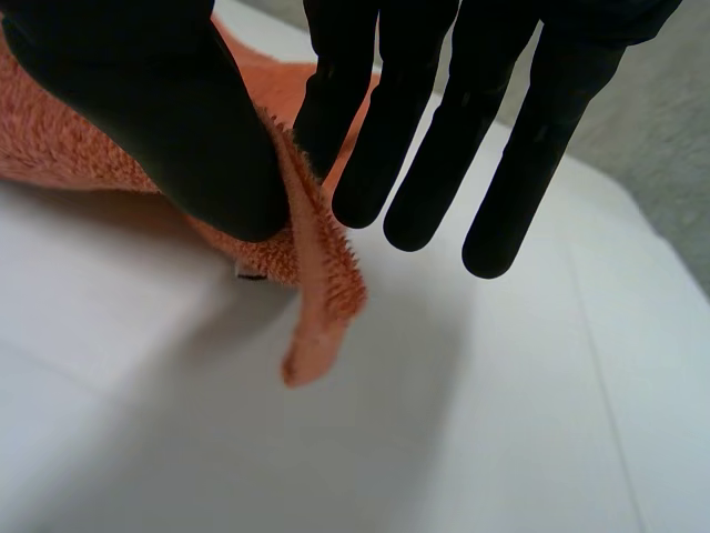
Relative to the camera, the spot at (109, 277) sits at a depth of 15 cm.
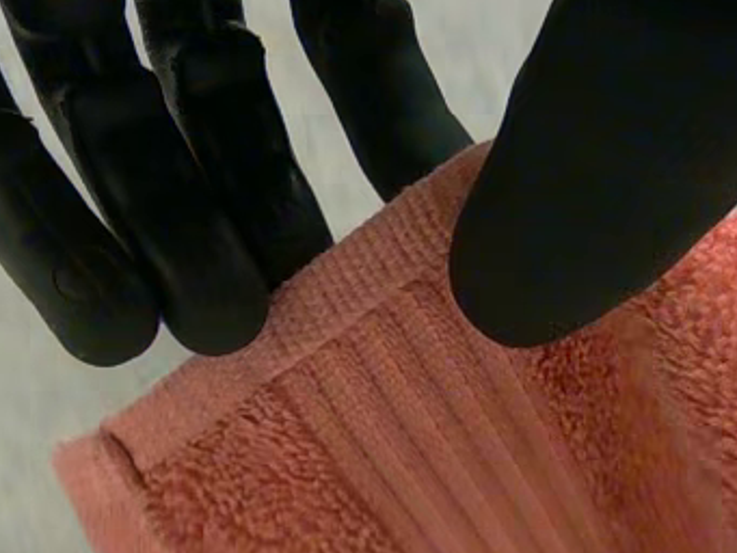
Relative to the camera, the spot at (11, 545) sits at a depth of 57 cm.
